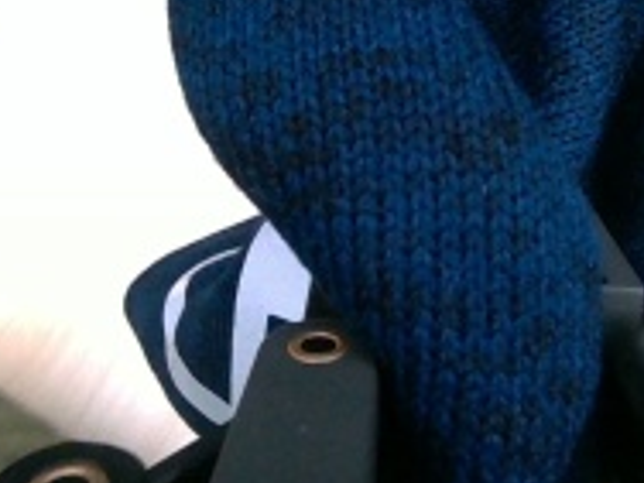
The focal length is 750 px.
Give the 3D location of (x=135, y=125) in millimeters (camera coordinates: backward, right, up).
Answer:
(-486, -118, 75)

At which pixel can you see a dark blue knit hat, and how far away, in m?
[477, 114], 0.073 m

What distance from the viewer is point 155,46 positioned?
504 mm

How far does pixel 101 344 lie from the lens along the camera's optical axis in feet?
1.465

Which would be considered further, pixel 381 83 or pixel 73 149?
pixel 73 149

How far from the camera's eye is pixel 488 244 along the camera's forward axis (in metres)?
0.071

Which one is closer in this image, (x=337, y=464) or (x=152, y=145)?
(x=337, y=464)

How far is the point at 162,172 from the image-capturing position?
0.474 meters

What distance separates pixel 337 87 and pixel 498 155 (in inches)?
0.68

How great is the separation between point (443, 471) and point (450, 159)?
0.101 feet

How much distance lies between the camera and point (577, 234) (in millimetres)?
75

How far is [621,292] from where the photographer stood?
3.15 inches

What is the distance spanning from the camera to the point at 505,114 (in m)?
0.074

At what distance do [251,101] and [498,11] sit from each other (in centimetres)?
3.8

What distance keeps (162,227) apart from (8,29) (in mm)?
191

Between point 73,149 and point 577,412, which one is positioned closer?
point 577,412

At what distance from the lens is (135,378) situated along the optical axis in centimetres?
43.8

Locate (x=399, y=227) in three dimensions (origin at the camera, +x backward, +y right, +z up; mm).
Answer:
(-71, 8, 1)
